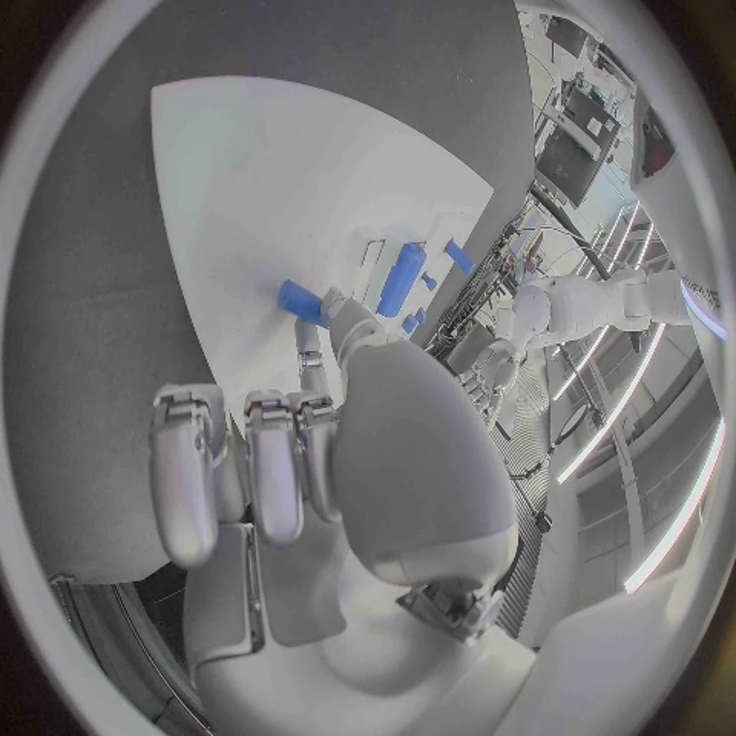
estimated depth of point (x=336, y=227) ... 12.2cm
camera depth of the block at pixel (x=399, y=279) ... 17.6cm
point (x=393, y=243) depth from viewpoint ... 15.9cm
the board at pixel (x=261, y=170) or point (x=400, y=212) nearer camera ... the board at pixel (x=261, y=170)
nearest pick (point (x=525, y=535), point (x=253, y=295)) ... point (x=253, y=295)
